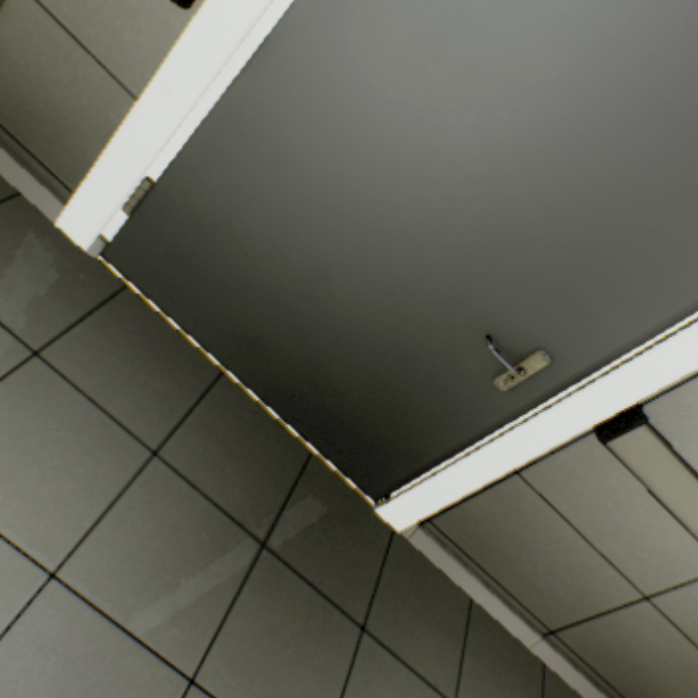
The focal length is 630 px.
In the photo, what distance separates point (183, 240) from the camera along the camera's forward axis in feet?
7.66

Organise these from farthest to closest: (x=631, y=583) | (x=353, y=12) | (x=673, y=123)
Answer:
1. (x=631, y=583)
2. (x=353, y=12)
3. (x=673, y=123)

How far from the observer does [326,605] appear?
2369 millimetres

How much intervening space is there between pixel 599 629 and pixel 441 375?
4.78 feet

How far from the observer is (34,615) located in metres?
1.77

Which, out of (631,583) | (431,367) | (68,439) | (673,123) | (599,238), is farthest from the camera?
(631,583)

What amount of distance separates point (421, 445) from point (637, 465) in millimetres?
798

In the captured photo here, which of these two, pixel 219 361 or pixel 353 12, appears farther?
pixel 219 361

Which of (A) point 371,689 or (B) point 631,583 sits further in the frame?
(B) point 631,583

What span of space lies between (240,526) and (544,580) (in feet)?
4.40

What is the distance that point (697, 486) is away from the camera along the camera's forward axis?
2188 millimetres

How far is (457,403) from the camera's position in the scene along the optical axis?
7.72 feet

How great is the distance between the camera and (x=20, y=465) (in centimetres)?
194

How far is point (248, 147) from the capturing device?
206 cm

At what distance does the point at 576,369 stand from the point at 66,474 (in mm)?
1655

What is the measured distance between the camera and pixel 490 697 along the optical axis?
266 cm

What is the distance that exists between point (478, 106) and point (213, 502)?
62.1 inches

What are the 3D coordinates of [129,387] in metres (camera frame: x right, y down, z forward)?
(-0.76, 0.13, 2.31)

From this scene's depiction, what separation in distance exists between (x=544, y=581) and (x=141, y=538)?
1.68m

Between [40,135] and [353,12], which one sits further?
[40,135]

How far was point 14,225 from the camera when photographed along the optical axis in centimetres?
235

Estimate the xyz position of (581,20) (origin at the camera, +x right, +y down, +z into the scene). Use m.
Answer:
(0.61, -0.86, 1.57)

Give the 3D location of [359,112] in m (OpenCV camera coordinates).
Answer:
(0.04, -0.72, 1.88)
